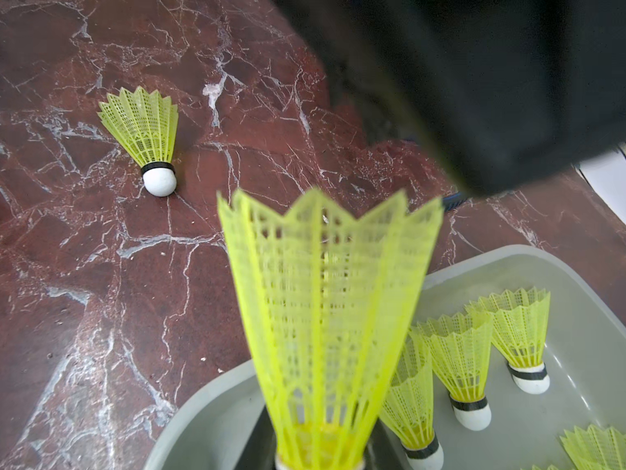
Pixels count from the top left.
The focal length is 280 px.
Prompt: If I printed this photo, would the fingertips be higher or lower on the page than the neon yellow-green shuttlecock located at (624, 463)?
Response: The fingertips are higher in the photo.

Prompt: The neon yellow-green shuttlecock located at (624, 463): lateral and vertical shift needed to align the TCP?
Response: 23.8 centimetres right and 14.9 centimetres down, roughly.

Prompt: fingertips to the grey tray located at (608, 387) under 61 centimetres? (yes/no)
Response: Yes.

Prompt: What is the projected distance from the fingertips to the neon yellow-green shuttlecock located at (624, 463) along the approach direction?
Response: Around 6.0 centimetres forward.

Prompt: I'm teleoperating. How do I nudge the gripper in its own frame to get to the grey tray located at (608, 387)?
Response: It's 24.7 centimetres right, 11.9 centimetres down and 9.8 centimetres forward.

